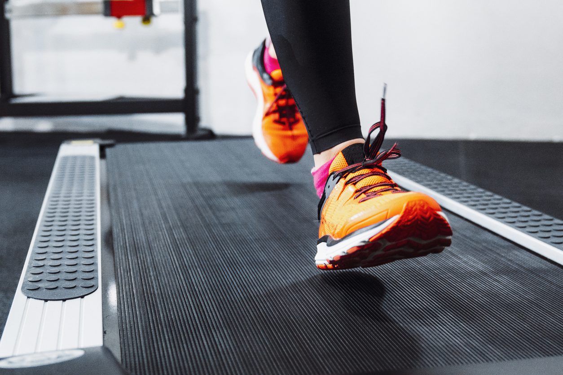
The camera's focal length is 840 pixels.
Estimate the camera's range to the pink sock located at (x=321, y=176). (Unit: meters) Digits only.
1.241
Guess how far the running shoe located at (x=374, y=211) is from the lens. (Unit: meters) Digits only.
1.070
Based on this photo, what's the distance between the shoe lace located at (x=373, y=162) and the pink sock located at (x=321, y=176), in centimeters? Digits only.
9.2
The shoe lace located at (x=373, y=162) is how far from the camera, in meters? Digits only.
1.186
